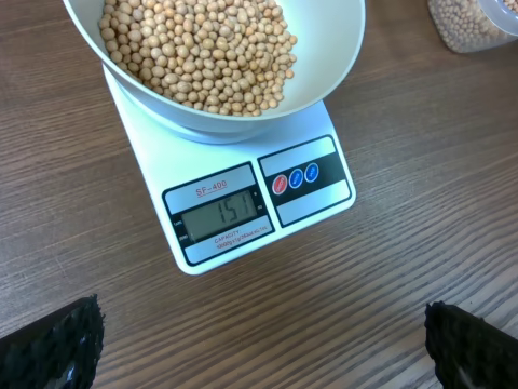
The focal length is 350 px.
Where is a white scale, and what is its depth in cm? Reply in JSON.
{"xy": [242, 192], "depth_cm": 25.6}
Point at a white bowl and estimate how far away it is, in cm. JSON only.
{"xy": [326, 22], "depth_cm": 23.9}
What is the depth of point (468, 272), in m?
0.330
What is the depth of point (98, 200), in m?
0.242
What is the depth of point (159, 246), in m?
0.249
